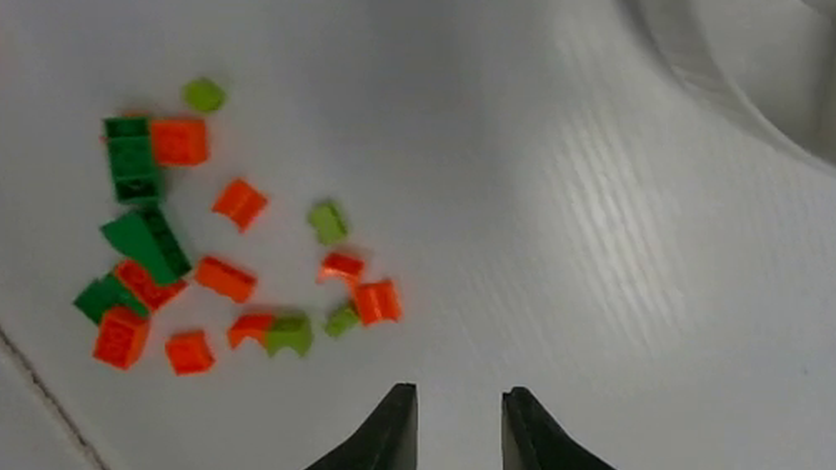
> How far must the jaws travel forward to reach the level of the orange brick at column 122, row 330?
Around 9.6 centimetres.
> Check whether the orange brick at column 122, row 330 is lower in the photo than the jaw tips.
No.
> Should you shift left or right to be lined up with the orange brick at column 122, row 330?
Left.
